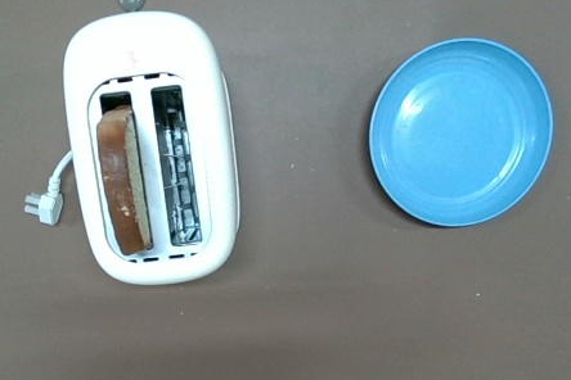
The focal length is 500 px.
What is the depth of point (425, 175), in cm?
55.8
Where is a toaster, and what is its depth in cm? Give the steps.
Position in the image: (144, 63)
Opposite edges: (135, 12), (169, 282)
Apparent span = sqrt((169 - 135)**2 + (282 - 12)**2) = 272 px
Physical span ~ 21.8 cm
Distance from the camera = focal length * physical span / apparent span = 500 * 21.8 / 272 = 40.1 cm
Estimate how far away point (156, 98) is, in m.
0.410
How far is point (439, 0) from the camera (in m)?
0.531
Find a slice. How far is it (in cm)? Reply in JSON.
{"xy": [118, 155], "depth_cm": 33.6}
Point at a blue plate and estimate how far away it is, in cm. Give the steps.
Position in the image: (462, 117)
Opposite edges: (394, 199), (528, 64)
Apparent span = sqrt((528 - 394)**2 + (199 - 64)**2) = 190 px
Physical span ~ 19.5 cm
Distance from the camera = focal length * physical span / apparent span = 500 * 19.5 / 190 = 51.3 cm
